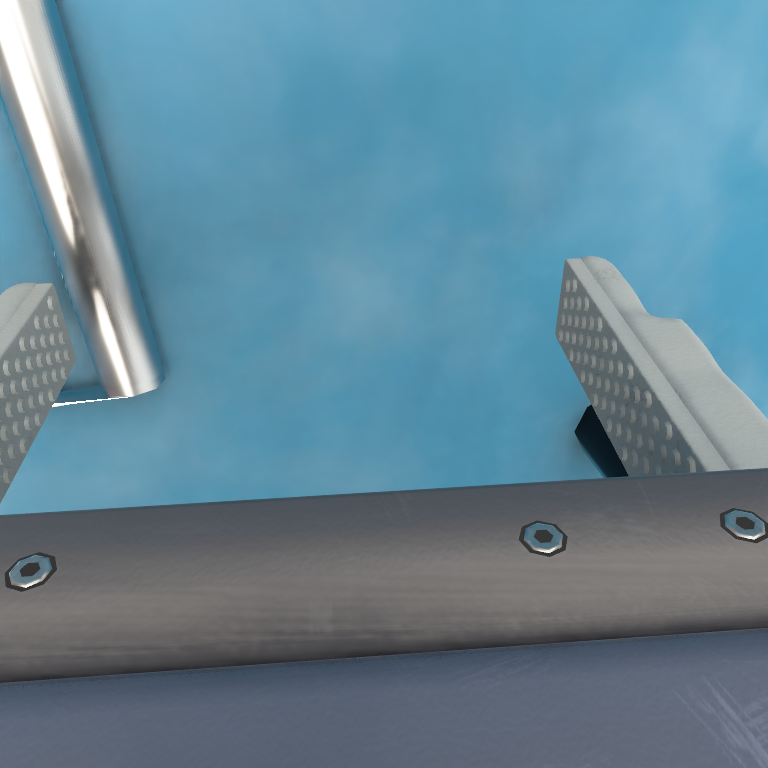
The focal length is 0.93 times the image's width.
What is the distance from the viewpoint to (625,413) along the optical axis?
0.422 feet

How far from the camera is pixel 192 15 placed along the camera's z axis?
14.8 centimetres

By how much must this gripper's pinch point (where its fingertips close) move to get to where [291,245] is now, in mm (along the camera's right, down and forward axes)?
(-8, -18, 17)

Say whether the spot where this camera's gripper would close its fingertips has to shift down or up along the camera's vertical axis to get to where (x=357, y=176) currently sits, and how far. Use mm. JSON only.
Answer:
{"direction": "up", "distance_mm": 33}

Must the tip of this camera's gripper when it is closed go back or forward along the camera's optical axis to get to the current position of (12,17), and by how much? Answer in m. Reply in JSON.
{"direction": "back", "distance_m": 0.030}

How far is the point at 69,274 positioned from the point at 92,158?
2.7cm

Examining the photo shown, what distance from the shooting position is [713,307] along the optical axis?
22.3 cm

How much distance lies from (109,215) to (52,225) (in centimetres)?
1.2

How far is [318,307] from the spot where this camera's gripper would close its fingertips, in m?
0.029

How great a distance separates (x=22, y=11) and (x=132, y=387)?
0.085m

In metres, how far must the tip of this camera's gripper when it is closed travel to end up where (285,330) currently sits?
0.032

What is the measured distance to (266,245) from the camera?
0.584 ft

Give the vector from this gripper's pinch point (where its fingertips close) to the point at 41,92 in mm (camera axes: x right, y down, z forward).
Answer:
(-52, -40, -22)

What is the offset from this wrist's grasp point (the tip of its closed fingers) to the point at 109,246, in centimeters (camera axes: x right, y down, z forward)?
(-4.6, -1.4, 0.0)

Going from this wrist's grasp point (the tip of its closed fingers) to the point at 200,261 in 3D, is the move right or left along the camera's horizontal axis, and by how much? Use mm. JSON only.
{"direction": "left", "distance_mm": 30}

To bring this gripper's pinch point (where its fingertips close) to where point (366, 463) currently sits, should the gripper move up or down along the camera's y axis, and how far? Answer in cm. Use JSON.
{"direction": "down", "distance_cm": 4.1}

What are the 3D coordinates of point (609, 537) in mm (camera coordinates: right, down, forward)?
(23, 15, 72)

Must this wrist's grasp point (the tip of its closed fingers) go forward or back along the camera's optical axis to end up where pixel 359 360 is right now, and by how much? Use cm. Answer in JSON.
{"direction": "forward", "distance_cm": 4.0}

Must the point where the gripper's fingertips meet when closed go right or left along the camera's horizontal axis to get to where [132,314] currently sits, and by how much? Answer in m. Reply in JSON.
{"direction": "left", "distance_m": 0.045}

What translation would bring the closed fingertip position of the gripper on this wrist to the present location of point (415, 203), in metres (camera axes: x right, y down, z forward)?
(0.023, -0.029, 0.019)
